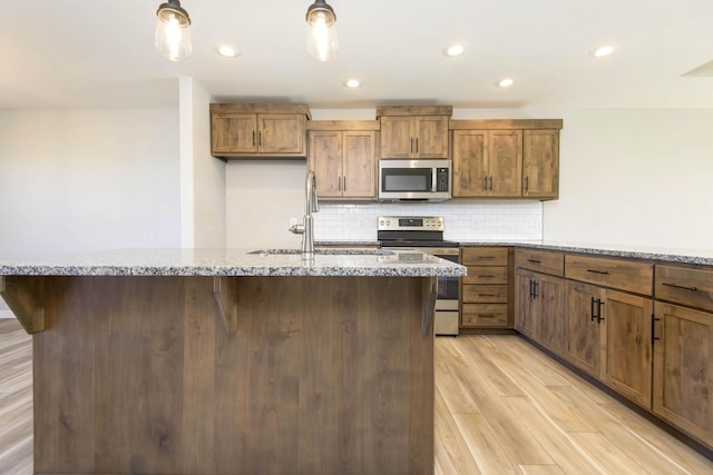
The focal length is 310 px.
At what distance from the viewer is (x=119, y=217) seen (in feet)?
12.1

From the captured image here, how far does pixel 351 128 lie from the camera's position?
10.9 feet

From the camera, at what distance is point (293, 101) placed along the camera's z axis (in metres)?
3.39

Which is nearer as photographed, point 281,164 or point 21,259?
point 21,259

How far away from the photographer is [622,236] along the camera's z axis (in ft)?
11.8

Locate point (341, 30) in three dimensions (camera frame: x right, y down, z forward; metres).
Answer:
(-0.10, -1.45, 2.16)

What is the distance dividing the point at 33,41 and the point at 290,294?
9.68 ft

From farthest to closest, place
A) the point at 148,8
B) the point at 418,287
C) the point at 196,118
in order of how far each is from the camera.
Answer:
the point at 196,118
the point at 148,8
the point at 418,287

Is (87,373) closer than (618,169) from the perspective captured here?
Yes

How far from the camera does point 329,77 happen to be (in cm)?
285

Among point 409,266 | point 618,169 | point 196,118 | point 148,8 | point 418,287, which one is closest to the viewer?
point 409,266

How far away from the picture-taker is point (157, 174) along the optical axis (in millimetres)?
3654

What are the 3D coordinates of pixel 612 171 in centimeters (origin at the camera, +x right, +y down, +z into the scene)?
(297, -76, 359)

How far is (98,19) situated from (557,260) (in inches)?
147

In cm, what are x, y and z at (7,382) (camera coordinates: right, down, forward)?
(-239, 99, 212)

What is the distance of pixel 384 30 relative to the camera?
2.16 m

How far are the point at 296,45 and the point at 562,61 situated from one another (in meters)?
2.19

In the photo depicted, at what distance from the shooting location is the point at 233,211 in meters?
3.70

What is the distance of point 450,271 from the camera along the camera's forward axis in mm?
1039

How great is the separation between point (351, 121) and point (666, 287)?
283cm

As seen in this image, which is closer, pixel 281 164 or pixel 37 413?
pixel 37 413

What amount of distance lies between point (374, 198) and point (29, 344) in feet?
11.7

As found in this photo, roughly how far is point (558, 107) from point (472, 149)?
4.00 feet
